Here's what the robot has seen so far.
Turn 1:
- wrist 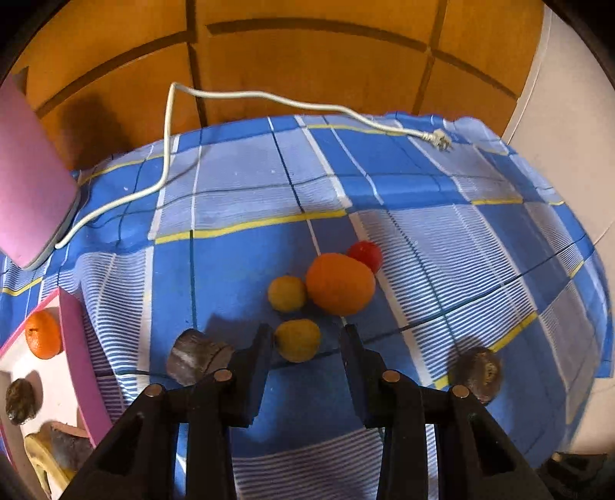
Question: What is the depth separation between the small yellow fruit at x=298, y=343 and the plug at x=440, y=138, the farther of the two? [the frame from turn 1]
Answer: I'd say 6.5 inches.

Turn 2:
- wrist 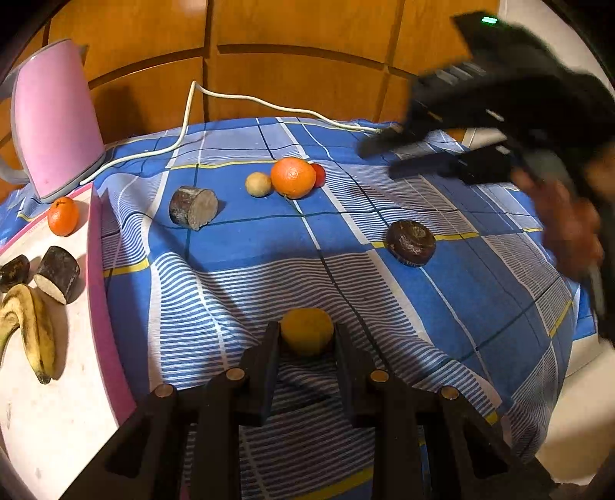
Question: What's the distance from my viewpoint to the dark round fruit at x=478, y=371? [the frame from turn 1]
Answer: Its depth is about 4.3 inches.

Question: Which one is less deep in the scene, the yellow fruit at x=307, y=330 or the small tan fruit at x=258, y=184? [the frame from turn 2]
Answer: The yellow fruit is closest.

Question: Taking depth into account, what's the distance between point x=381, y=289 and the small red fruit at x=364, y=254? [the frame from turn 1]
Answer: I'd say 1.1 inches.

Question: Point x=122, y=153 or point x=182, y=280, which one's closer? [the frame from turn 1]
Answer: That would be point x=182, y=280.

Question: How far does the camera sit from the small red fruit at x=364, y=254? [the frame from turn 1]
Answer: That's 6.1 inches.

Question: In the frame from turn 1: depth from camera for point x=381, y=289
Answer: About 6.5 inches.

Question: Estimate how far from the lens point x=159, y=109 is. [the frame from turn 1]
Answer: 9.3 inches, roughly.

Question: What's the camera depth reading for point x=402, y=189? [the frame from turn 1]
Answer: The camera is 8.9 inches from point x=402, y=189.

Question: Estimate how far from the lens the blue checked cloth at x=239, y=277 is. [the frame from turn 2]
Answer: Depth: 5.7 inches.

